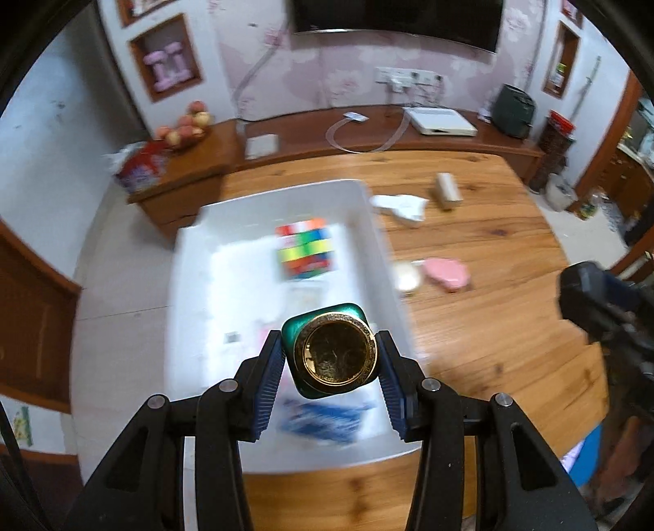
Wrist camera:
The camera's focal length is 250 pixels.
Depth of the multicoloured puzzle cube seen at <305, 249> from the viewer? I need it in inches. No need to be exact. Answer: 12in or so.
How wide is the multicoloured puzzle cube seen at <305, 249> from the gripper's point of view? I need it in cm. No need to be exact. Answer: Probably around 6cm.
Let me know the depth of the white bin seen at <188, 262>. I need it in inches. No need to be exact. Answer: 11in, roughly.
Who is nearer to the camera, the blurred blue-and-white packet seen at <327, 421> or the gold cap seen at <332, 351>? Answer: The gold cap is nearer.
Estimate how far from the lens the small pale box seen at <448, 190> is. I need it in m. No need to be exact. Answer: 0.36m.
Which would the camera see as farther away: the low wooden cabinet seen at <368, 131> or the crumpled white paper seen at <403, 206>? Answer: The low wooden cabinet, I'd say.
